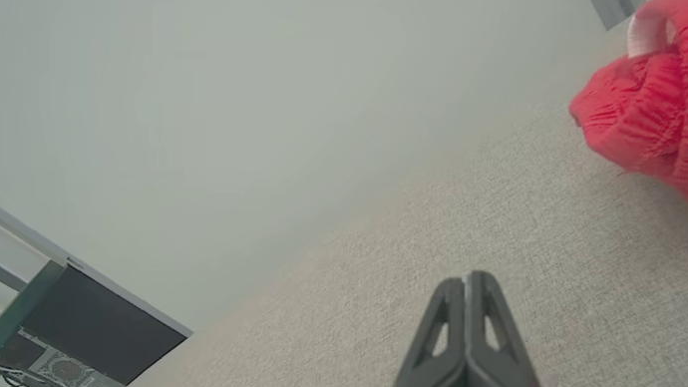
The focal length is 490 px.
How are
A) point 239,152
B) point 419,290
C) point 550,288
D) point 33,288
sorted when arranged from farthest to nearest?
point 33,288
point 239,152
point 419,290
point 550,288

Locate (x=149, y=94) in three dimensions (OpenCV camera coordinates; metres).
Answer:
(-0.270, -0.141, 0.779)

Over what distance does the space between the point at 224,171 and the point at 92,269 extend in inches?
10.06

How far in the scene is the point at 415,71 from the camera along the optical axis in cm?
70.1

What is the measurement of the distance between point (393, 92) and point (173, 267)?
1.688 ft

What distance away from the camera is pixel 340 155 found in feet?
2.58

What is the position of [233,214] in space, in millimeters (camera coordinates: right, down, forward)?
(-176, 37, 875)

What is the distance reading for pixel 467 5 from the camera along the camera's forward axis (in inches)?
25.28

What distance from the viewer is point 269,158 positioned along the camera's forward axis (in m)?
0.81

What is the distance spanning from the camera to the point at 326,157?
0.79 metres

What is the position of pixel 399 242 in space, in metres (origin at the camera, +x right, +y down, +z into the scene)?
(0.041, 0.037, 0.363)

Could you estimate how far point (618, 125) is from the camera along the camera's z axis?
150 millimetres

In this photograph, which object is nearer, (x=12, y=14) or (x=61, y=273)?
(x=12, y=14)

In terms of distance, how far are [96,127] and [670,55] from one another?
2.660ft

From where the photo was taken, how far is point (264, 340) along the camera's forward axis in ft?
1.41

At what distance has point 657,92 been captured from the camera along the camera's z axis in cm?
14.0

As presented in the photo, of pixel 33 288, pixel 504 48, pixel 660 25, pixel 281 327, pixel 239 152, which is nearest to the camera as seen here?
pixel 660 25

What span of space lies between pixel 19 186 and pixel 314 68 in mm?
514

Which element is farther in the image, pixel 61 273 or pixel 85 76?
pixel 61 273

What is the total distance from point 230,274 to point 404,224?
24.77 inches

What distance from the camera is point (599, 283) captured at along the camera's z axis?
0.629 feet

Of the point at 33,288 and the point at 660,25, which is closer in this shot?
the point at 660,25

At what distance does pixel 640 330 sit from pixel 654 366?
1.6 centimetres
